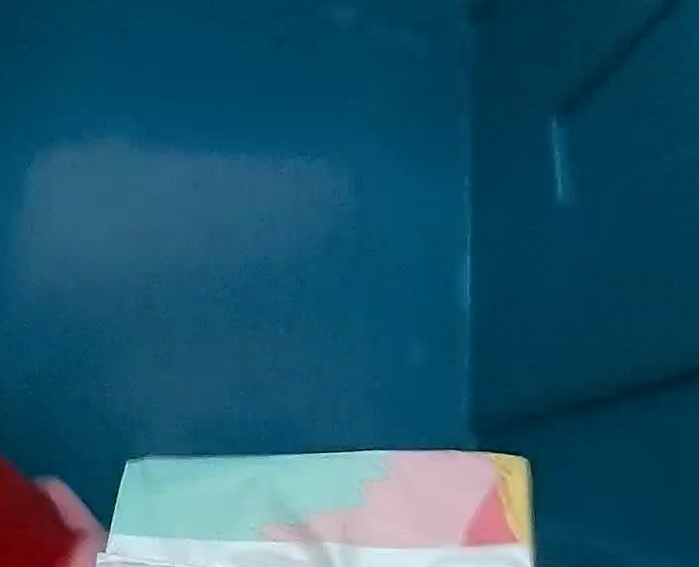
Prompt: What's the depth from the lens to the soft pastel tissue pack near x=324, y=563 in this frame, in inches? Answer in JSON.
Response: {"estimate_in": 3}

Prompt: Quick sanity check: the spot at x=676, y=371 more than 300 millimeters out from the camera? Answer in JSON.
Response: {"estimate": false}

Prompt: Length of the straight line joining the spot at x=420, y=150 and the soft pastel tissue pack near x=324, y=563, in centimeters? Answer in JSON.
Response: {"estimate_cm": 22}

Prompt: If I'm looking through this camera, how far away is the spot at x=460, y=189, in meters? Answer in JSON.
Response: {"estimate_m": 0.28}

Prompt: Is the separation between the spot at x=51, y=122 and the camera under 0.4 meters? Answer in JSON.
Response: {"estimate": true}

